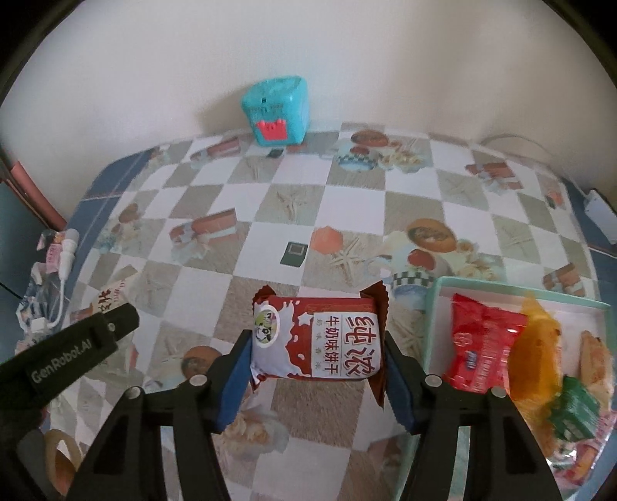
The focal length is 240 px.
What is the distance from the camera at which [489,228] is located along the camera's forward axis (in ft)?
0.68

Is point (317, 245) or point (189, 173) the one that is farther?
point (189, 173)

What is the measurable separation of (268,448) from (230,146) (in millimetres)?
399

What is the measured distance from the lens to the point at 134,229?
27.4 cm

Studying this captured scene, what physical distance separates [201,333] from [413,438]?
0.624ft

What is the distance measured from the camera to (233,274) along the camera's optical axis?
217 millimetres

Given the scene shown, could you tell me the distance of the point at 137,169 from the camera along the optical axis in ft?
1.20

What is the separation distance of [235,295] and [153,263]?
0.426 feet

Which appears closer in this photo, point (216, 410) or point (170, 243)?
point (216, 410)

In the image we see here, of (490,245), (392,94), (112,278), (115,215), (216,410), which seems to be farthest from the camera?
(115,215)

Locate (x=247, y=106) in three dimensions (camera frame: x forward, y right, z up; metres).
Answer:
(0.242, -0.083, 0.211)

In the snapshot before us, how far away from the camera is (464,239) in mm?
205

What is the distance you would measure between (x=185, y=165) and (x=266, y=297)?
0.34 metres

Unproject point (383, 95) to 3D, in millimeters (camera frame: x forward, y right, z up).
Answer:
(267, 103, 260)

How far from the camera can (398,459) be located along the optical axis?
128 mm

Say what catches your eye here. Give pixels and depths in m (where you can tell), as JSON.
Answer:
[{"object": "green packet", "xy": [575, 412]}, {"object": "pale green tray", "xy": [430, 310], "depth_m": 0.158}, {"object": "red packet", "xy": [482, 343], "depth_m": 0.121}, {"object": "orange packet", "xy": [540, 358]}]

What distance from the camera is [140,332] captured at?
7.85 inches

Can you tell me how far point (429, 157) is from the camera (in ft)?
0.87
